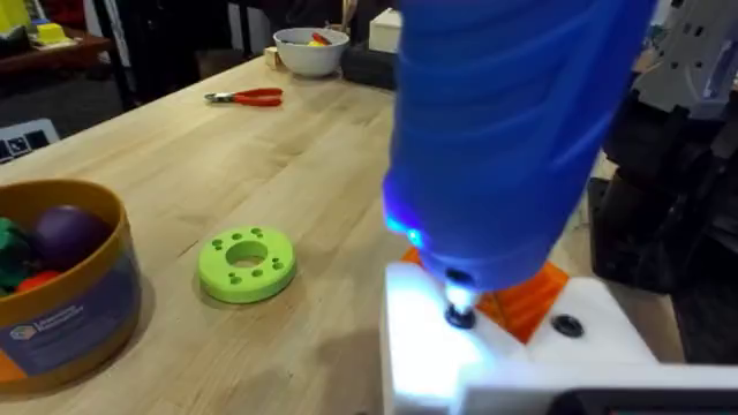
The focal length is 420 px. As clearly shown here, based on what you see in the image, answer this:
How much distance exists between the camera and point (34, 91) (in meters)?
3.034

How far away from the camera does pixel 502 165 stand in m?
0.075

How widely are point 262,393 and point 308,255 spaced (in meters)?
0.149

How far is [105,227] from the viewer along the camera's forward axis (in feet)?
1.080

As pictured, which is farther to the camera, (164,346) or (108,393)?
(164,346)

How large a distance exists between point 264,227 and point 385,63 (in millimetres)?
484

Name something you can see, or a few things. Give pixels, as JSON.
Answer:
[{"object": "white block", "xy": [506, 345]}]

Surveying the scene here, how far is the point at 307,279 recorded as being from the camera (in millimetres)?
393

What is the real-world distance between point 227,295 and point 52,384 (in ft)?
0.420

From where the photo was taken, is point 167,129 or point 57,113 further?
point 57,113

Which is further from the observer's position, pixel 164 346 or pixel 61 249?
pixel 164 346

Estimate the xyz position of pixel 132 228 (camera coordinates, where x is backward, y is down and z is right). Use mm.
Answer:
(-442, 18, -246)

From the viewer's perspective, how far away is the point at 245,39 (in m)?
2.635

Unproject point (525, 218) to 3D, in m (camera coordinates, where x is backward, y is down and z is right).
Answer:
(-0.083, 0.001, 0.031)

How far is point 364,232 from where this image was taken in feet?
1.491

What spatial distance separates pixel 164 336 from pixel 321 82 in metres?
0.629

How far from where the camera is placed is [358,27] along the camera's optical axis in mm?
935

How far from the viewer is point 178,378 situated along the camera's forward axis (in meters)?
0.306
